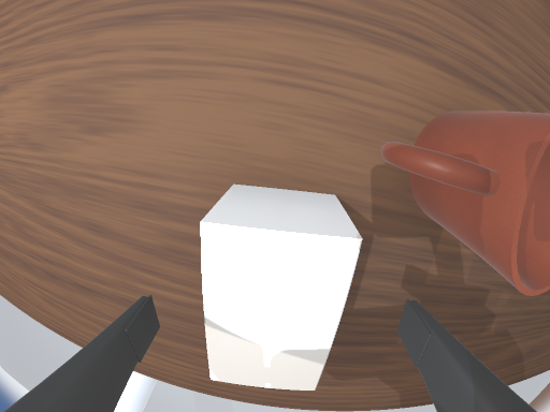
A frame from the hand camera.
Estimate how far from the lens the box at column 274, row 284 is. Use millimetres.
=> 100 millimetres
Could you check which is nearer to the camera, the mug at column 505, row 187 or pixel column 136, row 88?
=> the mug at column 505, row 187
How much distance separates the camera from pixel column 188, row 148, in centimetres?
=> 14.9 centimetres
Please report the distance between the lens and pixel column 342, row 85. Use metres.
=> 0.134 metres
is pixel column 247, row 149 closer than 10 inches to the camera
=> yes
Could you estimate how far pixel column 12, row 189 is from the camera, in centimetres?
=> 16.6 centimetres
